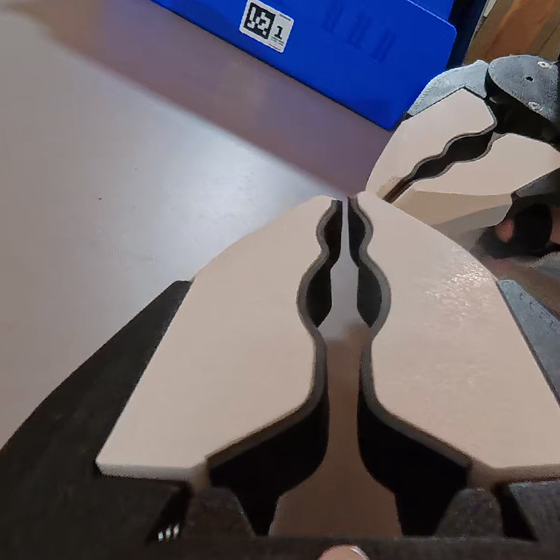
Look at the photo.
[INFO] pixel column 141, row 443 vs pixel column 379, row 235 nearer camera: pixel column 141, row 443
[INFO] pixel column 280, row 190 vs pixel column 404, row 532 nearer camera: pixel column 404, row 532
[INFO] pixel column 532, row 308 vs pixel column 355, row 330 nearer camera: pixel column 532, row 308
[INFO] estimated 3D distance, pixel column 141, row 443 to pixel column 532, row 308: 0.065 metres
